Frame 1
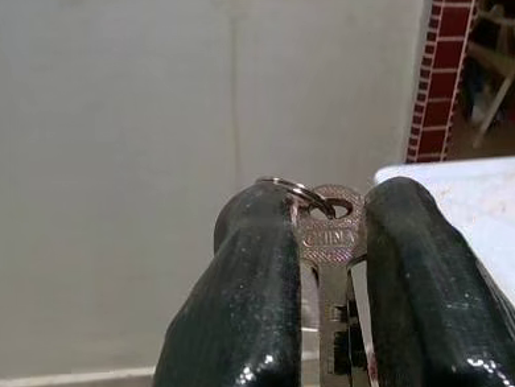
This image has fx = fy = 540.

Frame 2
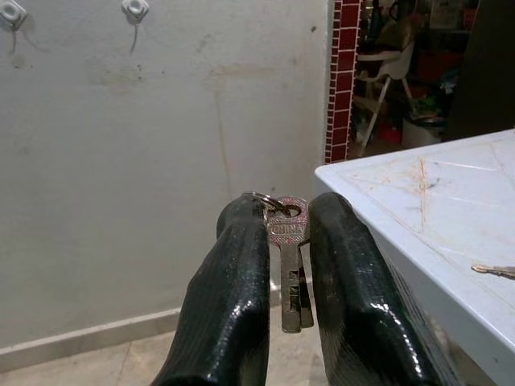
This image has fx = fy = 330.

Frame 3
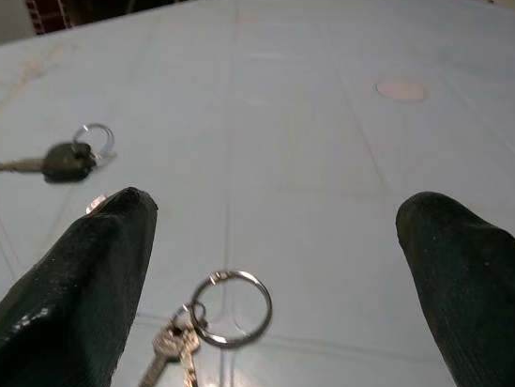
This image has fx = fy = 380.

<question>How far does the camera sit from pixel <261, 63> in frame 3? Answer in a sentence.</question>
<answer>The camera is separated from pixel <261, 63> in frame 3 by 0.435 meters.</answer>
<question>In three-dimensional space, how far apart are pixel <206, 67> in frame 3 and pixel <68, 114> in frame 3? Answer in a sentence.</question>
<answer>distance from pixel <206, 67> in frame 3 to pixel <68, 114> in frame 3 is roughly 0.159 meters</answer>
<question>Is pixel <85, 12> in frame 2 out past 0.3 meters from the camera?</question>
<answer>Yes</answer>
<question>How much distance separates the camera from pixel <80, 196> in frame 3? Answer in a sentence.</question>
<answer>The range from the camera to pixel <80, 196> in frame 3 is 0.263 meters.</answer>
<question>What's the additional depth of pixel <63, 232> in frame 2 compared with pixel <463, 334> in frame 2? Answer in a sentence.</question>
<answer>Seen from the camera, pixel <63, 232> in frame 2 lies further off than pixel <463, 334> in frame 2 by about 0.606 meters.</answer>
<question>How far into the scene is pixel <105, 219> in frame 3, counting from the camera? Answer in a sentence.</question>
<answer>From where the picture was taken, pixel <105, 219> in frame 3 is about 0.077 meters away.</answer>
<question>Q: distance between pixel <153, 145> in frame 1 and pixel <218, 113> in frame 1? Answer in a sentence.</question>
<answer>The 3D distance between pixel <153, 145> in frame 1 and pixel <218, 113> in frame 1 comes to 0.117 meters.</answer>
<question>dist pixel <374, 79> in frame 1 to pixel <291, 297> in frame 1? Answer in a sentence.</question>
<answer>Pixel <374, 79> in frame 1 and pixel <291, 297> in frame 1 are 0.835 meters apart.</answer>
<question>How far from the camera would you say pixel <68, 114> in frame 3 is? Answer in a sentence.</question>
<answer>Looking through the camera, pixel <68, 114> in frame 3 is about 0.339 meters away.</answer>
